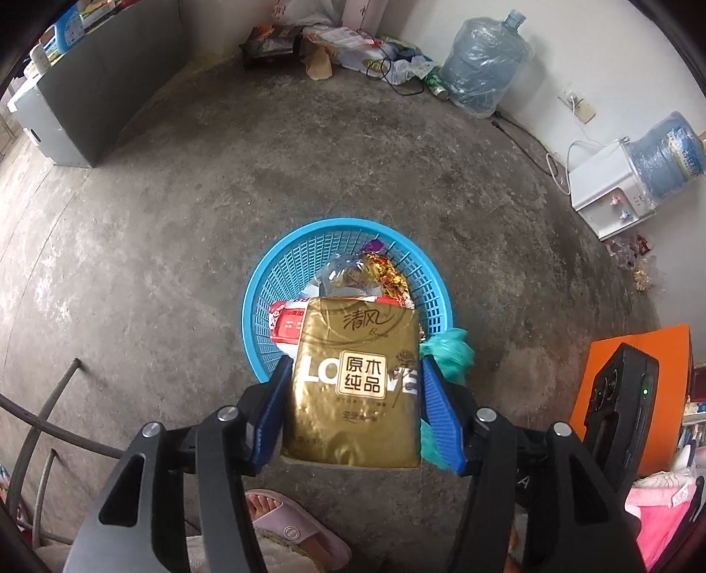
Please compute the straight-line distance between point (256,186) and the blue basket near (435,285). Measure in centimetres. 44.4 cm
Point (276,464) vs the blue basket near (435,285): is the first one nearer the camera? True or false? False.
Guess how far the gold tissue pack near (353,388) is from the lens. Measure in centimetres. Around 10.1 cm.
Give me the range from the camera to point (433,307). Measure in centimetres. Depth: 34.9 cm.
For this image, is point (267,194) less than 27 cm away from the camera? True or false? False.
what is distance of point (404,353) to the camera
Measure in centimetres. 11.1 cm from the camera.
